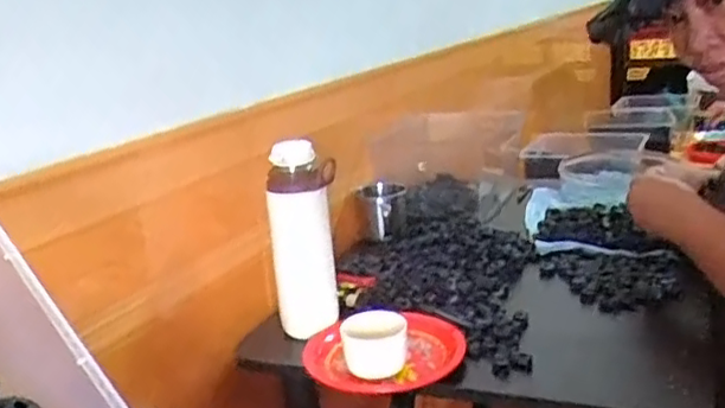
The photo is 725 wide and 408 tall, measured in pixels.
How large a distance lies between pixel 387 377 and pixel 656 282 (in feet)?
1.250

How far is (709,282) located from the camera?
31.38 inches

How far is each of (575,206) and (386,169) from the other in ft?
1.288

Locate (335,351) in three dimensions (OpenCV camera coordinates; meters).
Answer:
(-0.028, 0.156, 0.773)

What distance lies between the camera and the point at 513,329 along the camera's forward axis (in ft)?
2.644

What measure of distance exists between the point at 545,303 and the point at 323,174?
0.312 metres

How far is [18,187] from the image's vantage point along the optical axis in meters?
0.675

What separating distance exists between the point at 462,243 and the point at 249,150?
11.74 inches

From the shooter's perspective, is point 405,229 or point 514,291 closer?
point 514,291

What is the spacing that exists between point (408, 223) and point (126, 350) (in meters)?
0.464

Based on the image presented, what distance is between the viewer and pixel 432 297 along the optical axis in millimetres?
876

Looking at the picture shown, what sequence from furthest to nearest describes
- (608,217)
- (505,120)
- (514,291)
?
(505,120) → (608,217) → (514,291)

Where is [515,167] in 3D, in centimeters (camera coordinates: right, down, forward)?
(45.1, -10.6, 214.7)

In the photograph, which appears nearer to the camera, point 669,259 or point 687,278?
point 687,278

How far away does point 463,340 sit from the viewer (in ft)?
2.561

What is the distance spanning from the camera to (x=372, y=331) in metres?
0.753

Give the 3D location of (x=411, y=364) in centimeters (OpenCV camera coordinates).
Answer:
(5.2, 17.1, 77.5)

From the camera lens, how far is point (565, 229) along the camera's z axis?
1088 millimetres

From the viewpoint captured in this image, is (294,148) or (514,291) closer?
(294,148)

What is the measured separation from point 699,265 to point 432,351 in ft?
1.034

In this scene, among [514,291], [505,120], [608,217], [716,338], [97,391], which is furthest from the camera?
[505,120]

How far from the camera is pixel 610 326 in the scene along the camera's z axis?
0.834 m

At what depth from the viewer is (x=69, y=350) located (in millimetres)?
431
